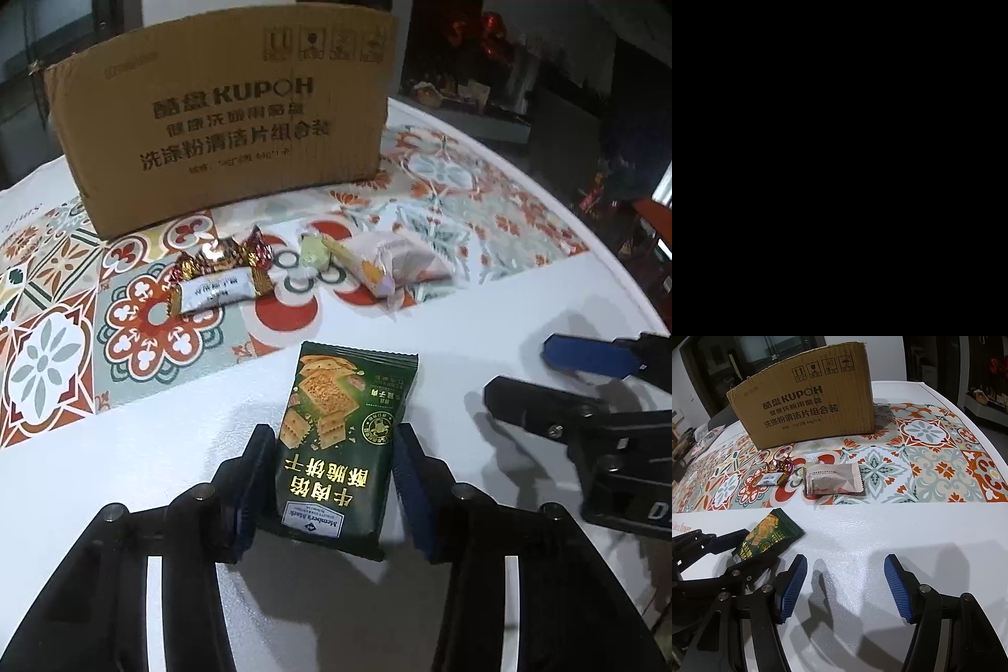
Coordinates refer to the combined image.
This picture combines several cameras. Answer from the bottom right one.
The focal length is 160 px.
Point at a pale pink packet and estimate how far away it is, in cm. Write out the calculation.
Position in the image: (833, 482)
Opposite edges: (803, 481), (861, 477)
Apparent size = sqrt((861 - 803)^2 + (481 - 477)^2) = 58 px
Actual size ≈ 6.2 cm
Depth = focal length * actual size / apparent size = 160 * 6.2 / 58 = 17.1 cm
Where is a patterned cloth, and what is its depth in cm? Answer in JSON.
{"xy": [934, 465], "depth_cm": 17.4}
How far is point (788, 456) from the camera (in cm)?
24.1
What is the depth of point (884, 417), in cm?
25.8
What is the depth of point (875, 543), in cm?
14.0
